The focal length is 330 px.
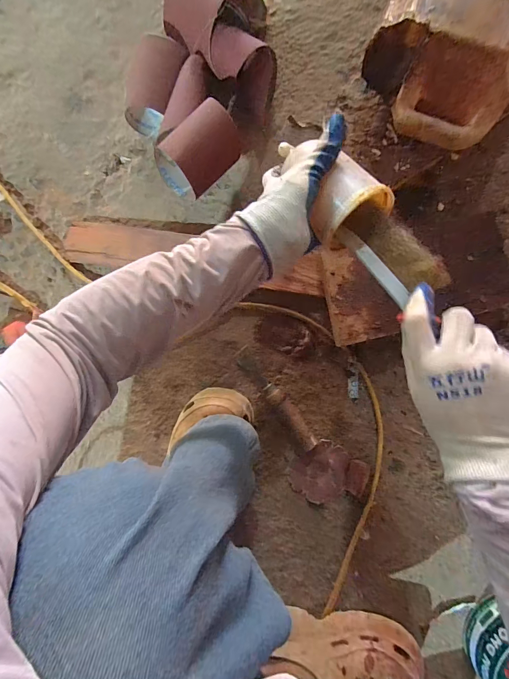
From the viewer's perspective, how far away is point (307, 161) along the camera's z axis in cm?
31.4

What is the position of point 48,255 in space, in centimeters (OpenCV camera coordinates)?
(-35.1, -14.4, 56.7)

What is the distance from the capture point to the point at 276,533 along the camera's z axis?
54.4 cm

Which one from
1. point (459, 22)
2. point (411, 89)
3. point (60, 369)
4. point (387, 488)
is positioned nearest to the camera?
point (60, 369)

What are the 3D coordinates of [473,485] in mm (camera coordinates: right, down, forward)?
(173, 115, 262)

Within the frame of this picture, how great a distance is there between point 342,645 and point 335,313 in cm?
48.0

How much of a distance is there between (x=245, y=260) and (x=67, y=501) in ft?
0.70

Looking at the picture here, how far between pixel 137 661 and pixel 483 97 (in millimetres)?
606

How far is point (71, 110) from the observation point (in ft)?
1.85

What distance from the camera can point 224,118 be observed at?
44.5 cm

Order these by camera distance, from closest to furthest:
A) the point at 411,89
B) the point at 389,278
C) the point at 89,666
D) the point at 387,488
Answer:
the point at 89,666, the point at 389,278, the point at 411,89, the point at 387,488

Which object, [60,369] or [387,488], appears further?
[387,488]

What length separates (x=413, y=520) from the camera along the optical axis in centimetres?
52.0

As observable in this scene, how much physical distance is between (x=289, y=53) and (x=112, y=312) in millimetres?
542

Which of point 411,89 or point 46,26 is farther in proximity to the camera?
point 46,26

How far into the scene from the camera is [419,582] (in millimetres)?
519

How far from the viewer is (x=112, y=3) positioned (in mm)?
560

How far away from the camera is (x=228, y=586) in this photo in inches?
7.54

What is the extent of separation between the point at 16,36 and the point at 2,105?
0.13 metres

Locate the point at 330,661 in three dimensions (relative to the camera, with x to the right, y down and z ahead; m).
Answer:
(0.105, 0.446, 0.461)

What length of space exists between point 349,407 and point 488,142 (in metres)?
0.46

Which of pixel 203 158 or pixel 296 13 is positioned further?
pixel 296 13

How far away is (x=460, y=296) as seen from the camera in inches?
19.68
